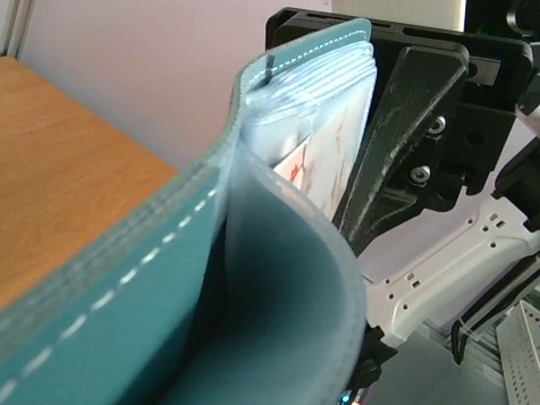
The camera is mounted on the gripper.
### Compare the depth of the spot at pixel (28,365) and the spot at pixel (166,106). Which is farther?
It would be the spot at pixel (166,106).

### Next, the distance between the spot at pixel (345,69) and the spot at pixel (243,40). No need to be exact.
My estimate is 660 mm.

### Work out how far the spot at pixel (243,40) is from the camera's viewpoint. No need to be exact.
Depth: 719 mm.

